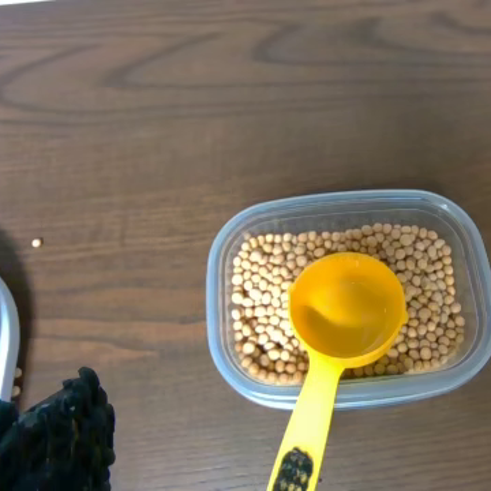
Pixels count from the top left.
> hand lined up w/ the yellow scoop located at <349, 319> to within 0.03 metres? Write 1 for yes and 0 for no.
0
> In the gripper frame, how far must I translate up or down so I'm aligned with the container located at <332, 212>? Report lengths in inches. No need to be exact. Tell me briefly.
Move 1 inch down.
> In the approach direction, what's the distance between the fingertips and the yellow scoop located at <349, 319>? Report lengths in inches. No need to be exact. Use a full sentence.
The forward offset of the yellow scoop located at <349, 319> from the gripper's fingertips along the tool axis is 5 inches.
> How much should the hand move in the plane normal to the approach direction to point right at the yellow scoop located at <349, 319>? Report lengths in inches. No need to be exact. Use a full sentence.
It's 1 inch to the right and 3 inches down in the gripper's frame.
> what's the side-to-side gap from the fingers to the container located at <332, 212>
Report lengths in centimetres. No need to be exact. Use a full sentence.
The sideways correction needed to align the end effector with the container located at <332, 212> is 1 centimetre to the right.
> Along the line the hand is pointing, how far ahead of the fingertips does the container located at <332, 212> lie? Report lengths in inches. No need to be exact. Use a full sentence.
The forward offset of the container located at <332, 212> from the gripper's fingertips along the tool axis is 7 inches.
